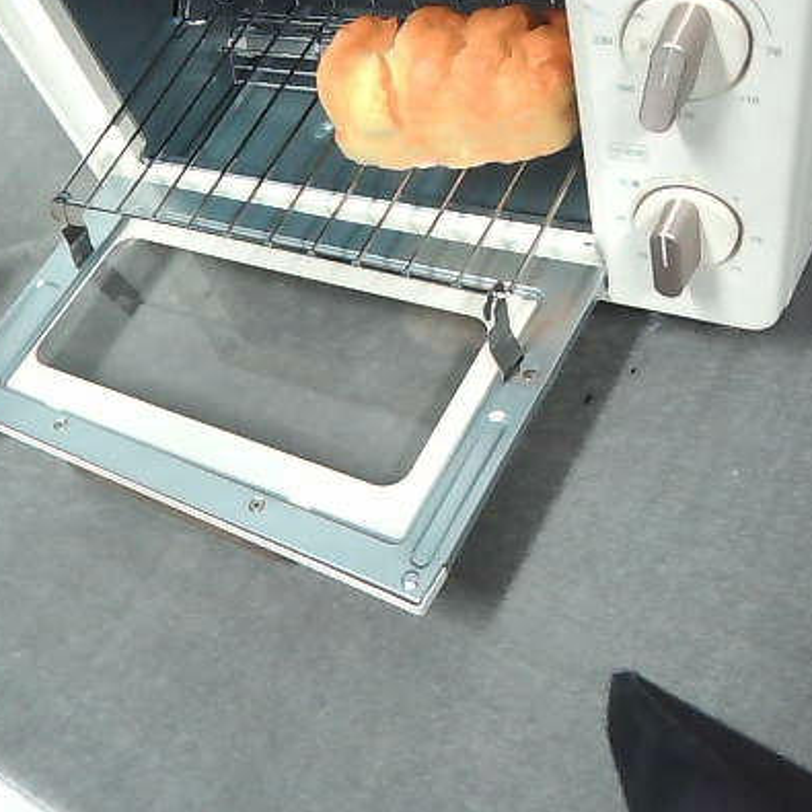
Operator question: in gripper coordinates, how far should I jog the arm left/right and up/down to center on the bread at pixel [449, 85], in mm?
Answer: right 60 millimeters and up 84 millimeters
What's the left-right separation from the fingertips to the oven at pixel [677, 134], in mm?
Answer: right 124 millimeters
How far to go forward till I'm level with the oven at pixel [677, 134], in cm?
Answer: ~21.1 centimeters
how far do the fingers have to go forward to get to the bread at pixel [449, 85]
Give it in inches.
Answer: ~10.5 inches
